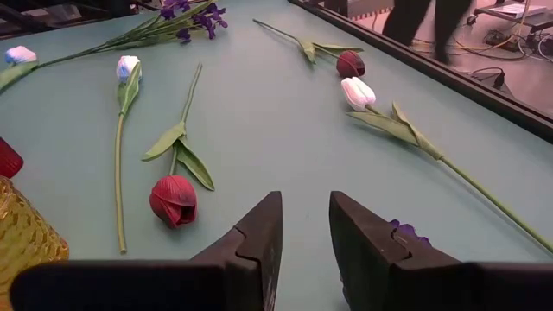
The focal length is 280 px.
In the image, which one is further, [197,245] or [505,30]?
[505,30]

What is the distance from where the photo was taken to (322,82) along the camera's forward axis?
0.394 meters

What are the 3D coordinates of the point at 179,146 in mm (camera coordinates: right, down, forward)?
(-106, -10, 293)

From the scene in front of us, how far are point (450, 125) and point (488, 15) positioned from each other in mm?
3525

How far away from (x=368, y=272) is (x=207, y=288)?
0.157 feet

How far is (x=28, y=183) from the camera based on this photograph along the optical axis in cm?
28.7

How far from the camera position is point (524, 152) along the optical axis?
0.270 meters

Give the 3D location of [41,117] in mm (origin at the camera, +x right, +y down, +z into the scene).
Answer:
(-325, -52, 375)

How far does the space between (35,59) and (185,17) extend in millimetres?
280

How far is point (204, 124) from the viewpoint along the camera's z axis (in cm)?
34.0

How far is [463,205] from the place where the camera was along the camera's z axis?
0.764 ft

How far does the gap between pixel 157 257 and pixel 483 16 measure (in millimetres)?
3792

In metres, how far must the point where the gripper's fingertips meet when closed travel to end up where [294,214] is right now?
0.132

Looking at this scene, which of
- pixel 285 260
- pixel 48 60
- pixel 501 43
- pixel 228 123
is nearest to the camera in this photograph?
pixel 285 260

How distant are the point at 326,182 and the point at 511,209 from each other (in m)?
0.152

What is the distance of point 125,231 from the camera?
0.780 ft

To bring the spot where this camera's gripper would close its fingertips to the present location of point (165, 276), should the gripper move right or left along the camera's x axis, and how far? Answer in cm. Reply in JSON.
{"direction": "left", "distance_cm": 2.5}

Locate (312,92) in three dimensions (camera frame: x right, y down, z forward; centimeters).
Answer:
(4.4, -8.7, 37.7)

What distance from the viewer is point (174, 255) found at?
0.218 metres

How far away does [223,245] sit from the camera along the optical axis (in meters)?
0.064

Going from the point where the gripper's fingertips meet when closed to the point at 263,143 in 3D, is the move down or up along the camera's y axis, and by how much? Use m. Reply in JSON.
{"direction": "up", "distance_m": 0.032}

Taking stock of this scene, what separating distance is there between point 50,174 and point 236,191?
0.677 ft

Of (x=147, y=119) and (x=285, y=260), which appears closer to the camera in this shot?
(x=285, y=260)

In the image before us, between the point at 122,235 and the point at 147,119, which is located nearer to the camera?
the point at 122,235

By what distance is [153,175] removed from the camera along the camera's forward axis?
0.283m

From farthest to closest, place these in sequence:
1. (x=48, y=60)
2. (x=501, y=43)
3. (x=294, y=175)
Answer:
(x=501, y=43)
(x=48, y=60)
(x=294, y=175)

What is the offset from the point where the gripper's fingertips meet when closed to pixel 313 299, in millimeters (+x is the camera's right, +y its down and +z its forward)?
(12, 78, 78)
